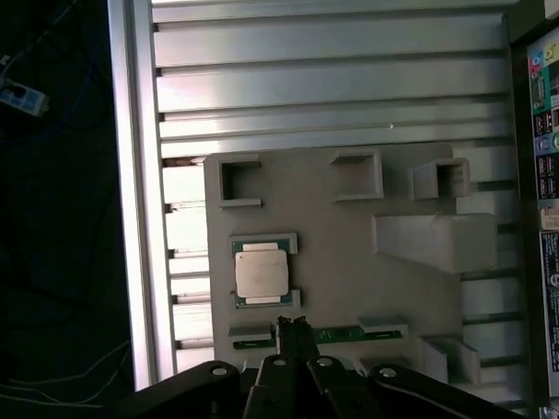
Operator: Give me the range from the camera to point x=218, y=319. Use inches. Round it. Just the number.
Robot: 12
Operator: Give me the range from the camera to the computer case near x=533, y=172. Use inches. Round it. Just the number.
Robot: 12
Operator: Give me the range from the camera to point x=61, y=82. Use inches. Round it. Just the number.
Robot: 44
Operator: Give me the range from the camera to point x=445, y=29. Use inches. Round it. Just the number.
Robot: 13
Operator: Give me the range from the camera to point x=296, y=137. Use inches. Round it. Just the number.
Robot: 13
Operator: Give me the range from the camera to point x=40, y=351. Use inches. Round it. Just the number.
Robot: 44
